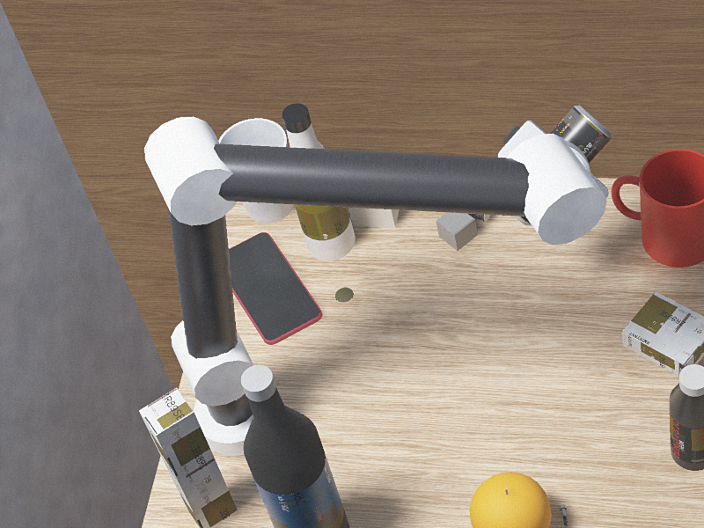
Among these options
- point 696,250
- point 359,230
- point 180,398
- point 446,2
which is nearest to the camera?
point 180,398

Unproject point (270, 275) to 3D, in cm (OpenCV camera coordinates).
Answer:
(-9.8, 1.3, 198.2)

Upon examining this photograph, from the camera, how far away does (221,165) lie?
151.9 cm

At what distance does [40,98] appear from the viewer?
6.755 feet

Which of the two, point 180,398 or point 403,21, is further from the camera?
point 403,21

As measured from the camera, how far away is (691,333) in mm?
1806

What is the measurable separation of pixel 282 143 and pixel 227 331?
0.368m

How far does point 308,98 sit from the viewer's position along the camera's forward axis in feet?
11.374

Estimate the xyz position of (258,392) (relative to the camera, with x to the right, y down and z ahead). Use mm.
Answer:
(-87, 119, 1520)

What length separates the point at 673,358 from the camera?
5.875ft

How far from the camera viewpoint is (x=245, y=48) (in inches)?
141.38

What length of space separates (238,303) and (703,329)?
550 millimetres

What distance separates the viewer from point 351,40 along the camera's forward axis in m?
3.552

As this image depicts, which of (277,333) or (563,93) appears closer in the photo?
(277,333)

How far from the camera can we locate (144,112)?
138.66 inches

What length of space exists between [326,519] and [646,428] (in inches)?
14.46

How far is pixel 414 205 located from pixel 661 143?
1807mm

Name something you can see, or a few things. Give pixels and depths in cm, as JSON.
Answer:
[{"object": "box", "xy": [188, 458], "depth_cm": 168.4}]
